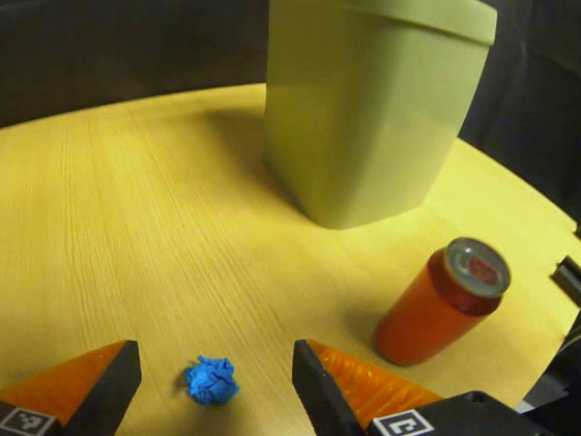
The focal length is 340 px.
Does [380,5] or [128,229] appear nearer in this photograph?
[380,5]

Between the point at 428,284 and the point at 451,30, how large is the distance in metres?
0.23

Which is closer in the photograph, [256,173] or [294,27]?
[294,27]

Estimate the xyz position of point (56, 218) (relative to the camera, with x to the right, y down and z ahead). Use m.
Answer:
(-0.243, 0.003, 0.285)

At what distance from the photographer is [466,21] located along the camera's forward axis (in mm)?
212

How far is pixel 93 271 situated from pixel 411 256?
0.31 m

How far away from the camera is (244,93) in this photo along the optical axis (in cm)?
60.0

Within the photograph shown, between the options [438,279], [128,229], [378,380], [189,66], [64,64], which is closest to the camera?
[378,380]

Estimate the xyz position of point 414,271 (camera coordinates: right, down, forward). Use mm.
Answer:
(128, 62, 317)

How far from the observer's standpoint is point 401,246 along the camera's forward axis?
0.34m

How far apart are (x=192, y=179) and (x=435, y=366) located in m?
0.34

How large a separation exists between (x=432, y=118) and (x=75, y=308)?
37.0 cm

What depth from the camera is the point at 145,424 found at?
164mm

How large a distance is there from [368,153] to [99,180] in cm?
30.1

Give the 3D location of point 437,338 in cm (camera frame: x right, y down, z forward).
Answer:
(10.4, 9.2, 19.8)

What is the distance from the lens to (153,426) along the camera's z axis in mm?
164

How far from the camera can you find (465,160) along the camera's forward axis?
534mm

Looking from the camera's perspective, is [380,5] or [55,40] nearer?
[380,5]

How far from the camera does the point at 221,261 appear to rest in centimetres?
28.9

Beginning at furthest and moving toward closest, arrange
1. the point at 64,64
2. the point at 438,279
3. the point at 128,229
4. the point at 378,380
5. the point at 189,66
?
the point at 189,66
the point at 64,64
the point at 128,229
the point at 438,279
the point at 378,380

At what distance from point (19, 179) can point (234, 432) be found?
1.337ft

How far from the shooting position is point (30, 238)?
0.840 feet

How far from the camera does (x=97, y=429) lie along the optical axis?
76mm
